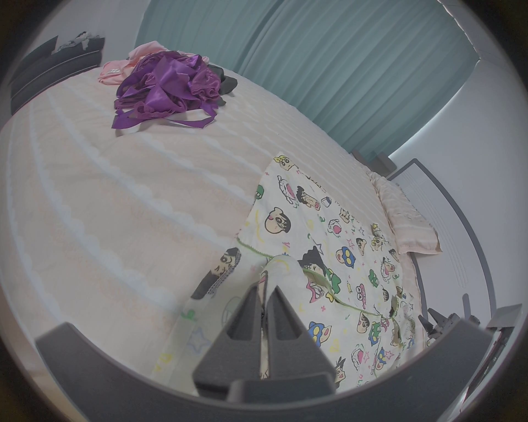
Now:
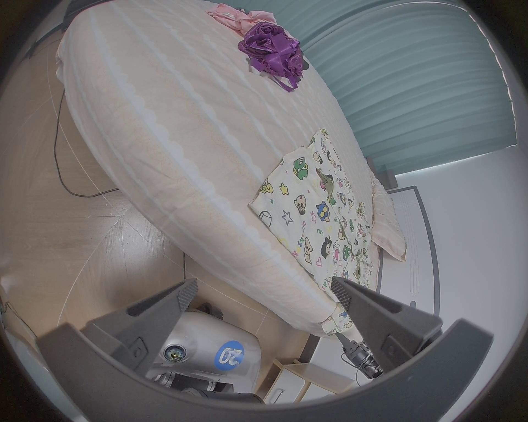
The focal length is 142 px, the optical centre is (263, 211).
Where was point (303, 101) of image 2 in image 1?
[235, 129]
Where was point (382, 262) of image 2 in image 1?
[418, 264]
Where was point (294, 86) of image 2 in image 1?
[212, 115]
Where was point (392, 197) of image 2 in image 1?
[397, 181]
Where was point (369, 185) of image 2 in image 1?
[370, 184]
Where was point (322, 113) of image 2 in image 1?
[275, 130]
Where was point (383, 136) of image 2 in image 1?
[359, 123]
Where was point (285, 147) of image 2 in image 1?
[179, 267]
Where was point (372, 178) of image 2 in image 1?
[368, 173]
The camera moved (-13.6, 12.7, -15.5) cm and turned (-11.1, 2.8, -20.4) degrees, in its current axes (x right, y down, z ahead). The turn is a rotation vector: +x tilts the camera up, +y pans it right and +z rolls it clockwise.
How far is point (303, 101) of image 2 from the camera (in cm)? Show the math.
In image 1: (235, 129)
Lens distortion: too large to triangulate
Depth by eye ≈ 40.2 cm
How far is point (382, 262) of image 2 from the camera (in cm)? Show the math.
In image 1: (418, 264)
Lens distortion: too large to triangulate
Depth by eye ≈ 84.1 cm
